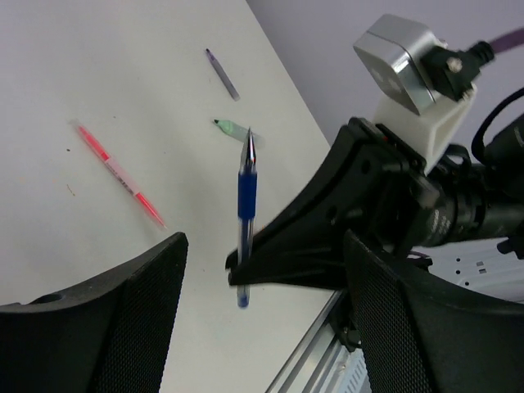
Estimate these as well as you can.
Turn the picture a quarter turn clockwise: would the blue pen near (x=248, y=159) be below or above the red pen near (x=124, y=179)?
Below.
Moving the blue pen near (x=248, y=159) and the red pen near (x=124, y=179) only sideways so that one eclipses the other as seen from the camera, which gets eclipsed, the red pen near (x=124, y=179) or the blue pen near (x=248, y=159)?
The red pen.
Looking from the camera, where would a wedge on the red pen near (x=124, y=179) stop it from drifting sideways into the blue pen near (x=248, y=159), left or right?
Right.
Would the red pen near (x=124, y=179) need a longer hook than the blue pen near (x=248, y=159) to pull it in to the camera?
Yes.
